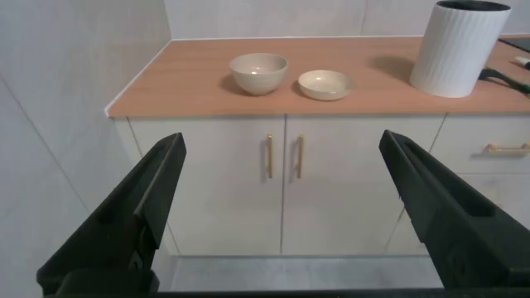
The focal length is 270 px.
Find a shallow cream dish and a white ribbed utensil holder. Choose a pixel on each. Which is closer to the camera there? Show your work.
Shallow cream dish: at (325, 84), depth: about 70.7 cm
White ribbed utensil holder: at (458, 48), depth: about 58.3 cm
Comparison: 58.3 < 70.7
Answer: white ribbed utensil holder
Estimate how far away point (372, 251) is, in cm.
101.3
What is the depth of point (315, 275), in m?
1.080
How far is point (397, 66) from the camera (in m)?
0.822
